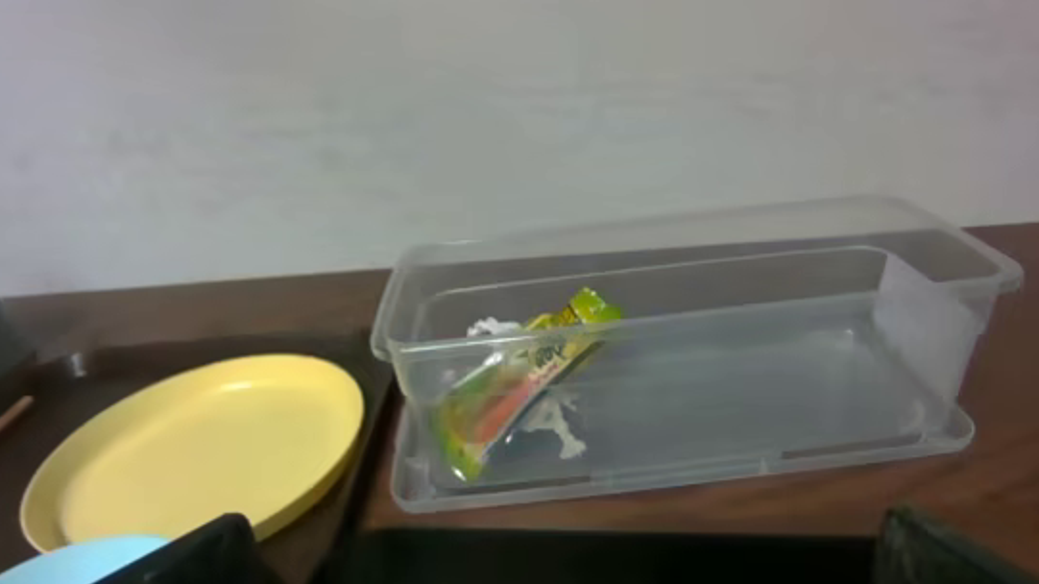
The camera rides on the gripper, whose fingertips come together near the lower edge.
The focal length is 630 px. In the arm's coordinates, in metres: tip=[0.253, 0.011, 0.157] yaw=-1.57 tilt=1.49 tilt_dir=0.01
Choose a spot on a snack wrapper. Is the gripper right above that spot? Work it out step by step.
Snack wrapper: pixel (488, 400)
Going straight down, the gripper lands: below the image
Gap right in the image ≈ -0.048 m
Gap up in the image ≈ 0.211 m
Image right, in the arm's axes = (cos(yaw), sin(yaw)) = (cos(-1.57), sin(-1.57)) = (0.001, -1.000)
Image up, in the arm's axes = (-sin(yaw), cos(yaw)) = (1.000, 0.001)
Move = gap right * image right + gap up * image up = -0.048 * (0.001, -1.000) + 0.211 * (1.000, 0.001) = (0.211, 0.048) m
Target = tip + move = (0.253, 0.011) + (0.211, 0.048) = (0.464, 0.059) m
Distance to move = sqrt(0.211^2 + 0.048^2) = 0.216 m
Lined up (within 0.02 m)? 0.216 >= 0.02, so no
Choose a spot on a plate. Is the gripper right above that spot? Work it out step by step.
Plate: pixel (227, 438)
Going straight down, the gripper lands: below the image
Gap right in the image ≈ -0.228 m
Gap up in the image ≈ 0.250 m
Image right, in the arm's axes = (cos(yaw), sin(yaw)) = (cos(-1.57), sin(-1.57)) = (0.001, -1.000)
Image up, in the arm's axes = (-sin(yaw), cos(yaw)) = (1.000, 0.001)
Move = gap right * image right + gap up * image up = -0.228 * (0.001, -1.000) + 0.250 * (1.000, 0.001) = (0.250, 0.228) m
Target = tip + move = (0.253, 0.011) + (0.250, 0.228) = (0.503, 0.239) m
Distance to move = sqrt(0.250^2 + 0.228^2) = 0.338 m
Lined up (within 0.02 m)? 0.338 >= 0.02, so no
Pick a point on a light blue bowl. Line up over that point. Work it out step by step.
Light blue bowl: pixel (56, 573)
Going straight down, the gripper lands: below the image
Gap right in the image ≈ -0.223 m
Gap up in the image ≈ 0.112 m
Image right, in the arm's axes = (cos(yaw), sin(yaw)) = (cos(-1.57), sin(-1.57)) = (0.001, -1.000)
Image up, in the arm's axes = (-sin(yaw), cos(yaw)) = (1.000, 0.001)
Move = gap right * image right + gap up * image up = -0.223 * (0.001, -1.000) + 0.112 * (1.000, 0.001) = (0.112, 0.223) m
Target = tip + move = (0.253, 0.011) + (0.112, 0.223) = (0.365, 0.234) m
Distance to move = sqrt(0.112^2 + 0.223^2) = 0.250 m
Lined up before moving (within 0.02 m)? 0.250 >= 0.02, so no
